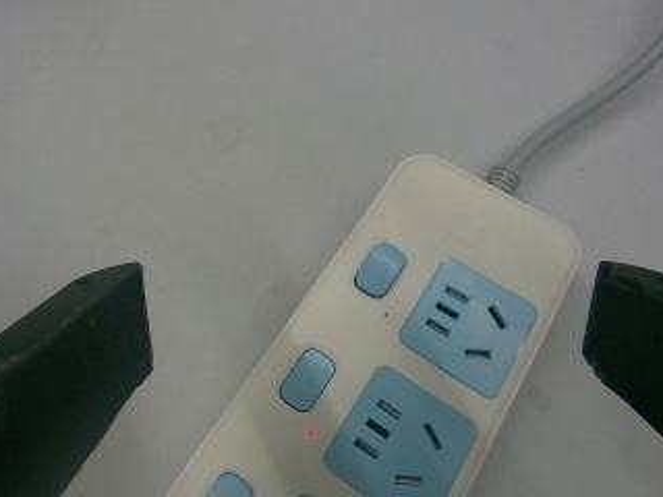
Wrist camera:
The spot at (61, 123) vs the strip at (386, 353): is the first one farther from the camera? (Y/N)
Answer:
Y
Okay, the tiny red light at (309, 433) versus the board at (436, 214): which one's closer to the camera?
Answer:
It looks like the tiny red light is nearer.
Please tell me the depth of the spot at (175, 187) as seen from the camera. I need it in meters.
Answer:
It's 0.194 meters away.
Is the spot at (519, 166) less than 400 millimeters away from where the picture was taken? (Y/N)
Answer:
Y
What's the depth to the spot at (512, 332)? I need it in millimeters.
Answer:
Around 140 millimeters.
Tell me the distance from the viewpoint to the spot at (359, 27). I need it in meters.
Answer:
Close to 0.225 meters.
